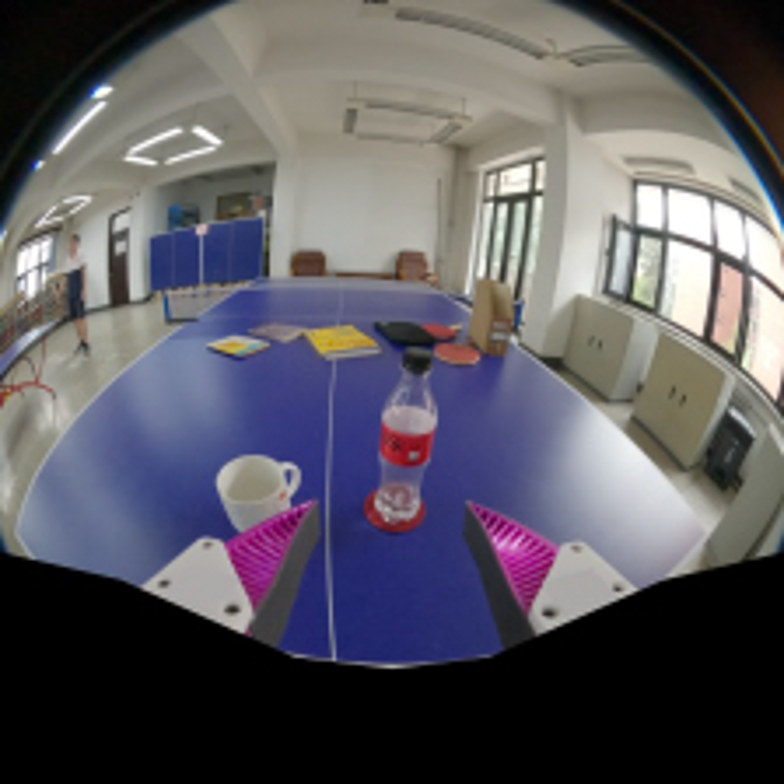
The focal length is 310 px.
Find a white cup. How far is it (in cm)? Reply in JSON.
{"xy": [250, 488], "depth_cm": 37.9}
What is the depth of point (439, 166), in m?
5.37
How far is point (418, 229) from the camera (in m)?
6.04
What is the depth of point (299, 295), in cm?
180.5
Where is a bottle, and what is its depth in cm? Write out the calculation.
Location: (411, 418)
Endpoints: (384, 434), (433, 438)
Size in the image = √((433 - 384)² + (438 - 434)²) = 49 px
Actual size ≈ 5.4 cm
Depth = focal length · actual size / size in the image = 310 · 5.4 / 49 = 34.2 cm
